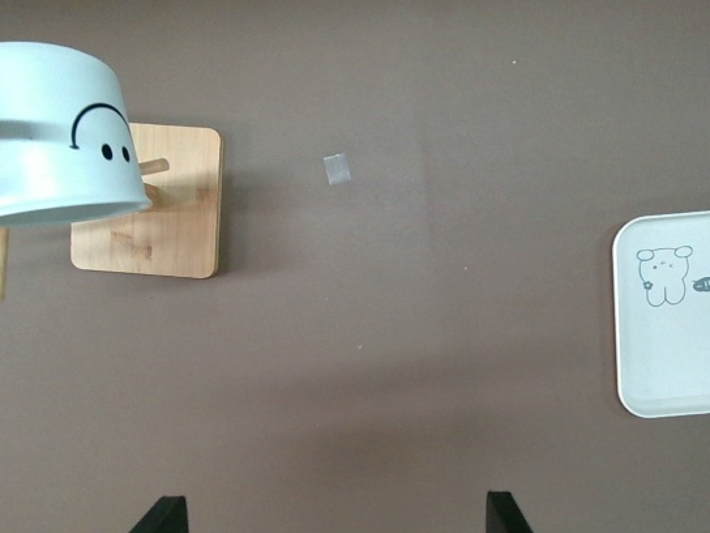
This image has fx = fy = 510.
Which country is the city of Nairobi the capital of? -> Kenya
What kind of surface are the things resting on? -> A plain brownish-grey tabletop
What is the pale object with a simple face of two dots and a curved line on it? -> It is a light-coloured cup hanging on a wooden stand.
Tell me the end-effector-frame translation to the small pale scrap located at <337, 170>. Use centimetres. -> 2.8 centimetres left; 18.2 centimetres up; 39.7 centimetres forward.
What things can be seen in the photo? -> A cup, a wooden stand, a white tray, a small pale scrap and black gripper tips
How far do the arm's fingertips sit from the cup located at <48, 132>? Use centimetres. -> Approximately 25.1 centimetres.
